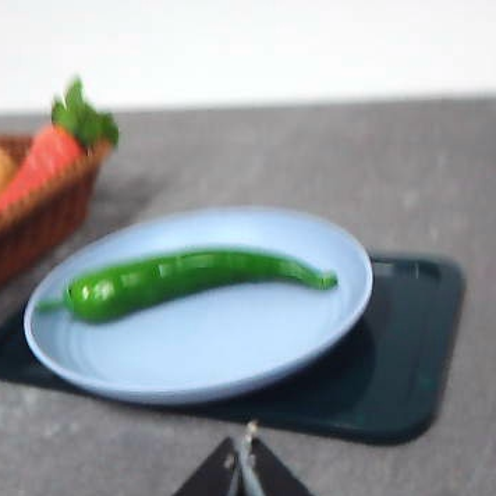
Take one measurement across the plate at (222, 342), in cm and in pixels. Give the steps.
Physical size ≈ 18.7 cm
Edges: (31, 348), (369, 263)
Size in pixels = sqrt((369 - 31)^2 + (348 - 263)^2) = 349 px
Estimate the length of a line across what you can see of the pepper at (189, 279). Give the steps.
Physical size ≈ 15.7 cm
Edges: (43, 301), (302, 263)
Size in pixels = sqrt((302 - 43)^2 + (301 - 263)^2) = 262 px
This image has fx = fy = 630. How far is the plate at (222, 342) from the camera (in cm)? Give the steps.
Distance from the camera = focal length * physical size / size in pixels = 630 * 18.7 / 349 = 33.8 cm
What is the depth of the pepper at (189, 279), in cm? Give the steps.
Distance from the camera = focal length * physical size / size in pixels = 630 * 15.7 / 262 = 37.8 cm
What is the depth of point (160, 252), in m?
0.42
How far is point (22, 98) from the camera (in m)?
0.85
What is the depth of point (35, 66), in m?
0.81
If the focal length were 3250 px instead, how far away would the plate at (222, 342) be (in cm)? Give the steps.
Distance from the camera = focal length * physical size / size in pixels = 3250 * 18.7 / 349 = 174.1 cm
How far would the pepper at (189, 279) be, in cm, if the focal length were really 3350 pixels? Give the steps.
Distance from the camera = focal length * physical size / size in pixels = 3350 * 15.7 / 262 = 200.7 cm
